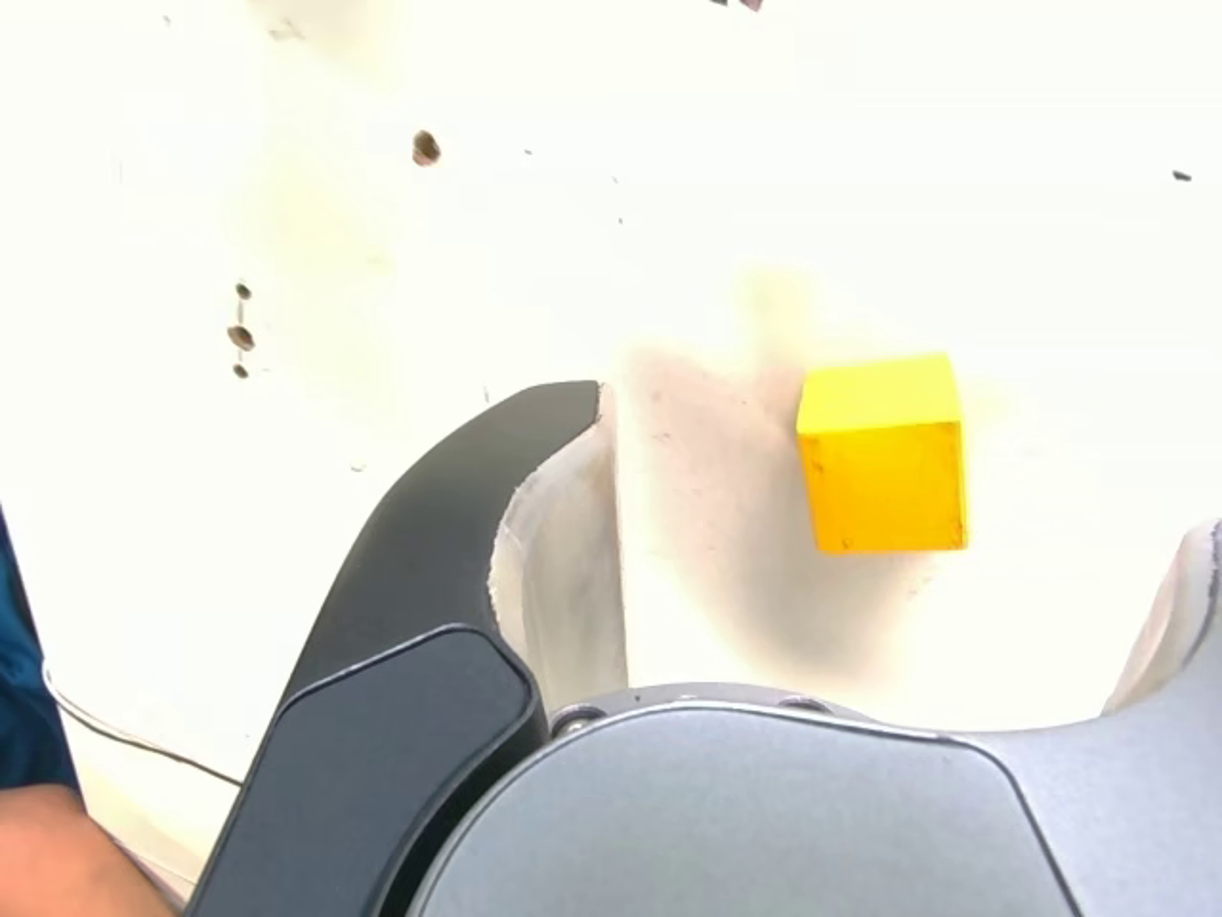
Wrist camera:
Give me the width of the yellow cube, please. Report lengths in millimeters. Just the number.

40

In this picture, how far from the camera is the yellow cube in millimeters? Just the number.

193

